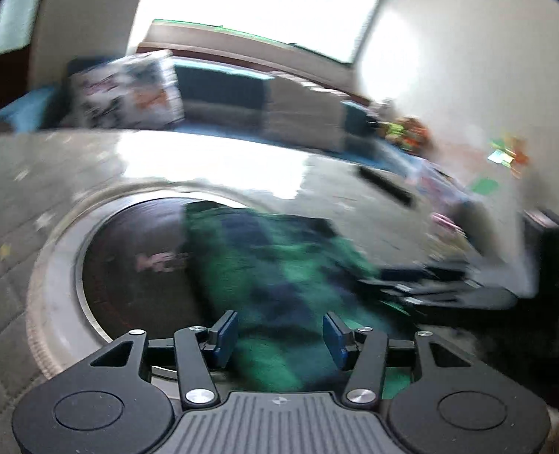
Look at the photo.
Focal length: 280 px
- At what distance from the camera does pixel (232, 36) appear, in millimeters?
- 1975 millimeters
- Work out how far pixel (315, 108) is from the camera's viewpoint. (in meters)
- 1.753 meters
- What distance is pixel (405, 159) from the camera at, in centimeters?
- 174.1 centimeters
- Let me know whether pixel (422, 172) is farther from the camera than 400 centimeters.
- no
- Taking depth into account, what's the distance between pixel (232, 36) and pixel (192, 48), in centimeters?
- 40.5 centimeters
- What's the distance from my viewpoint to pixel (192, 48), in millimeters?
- 1809 millimeters
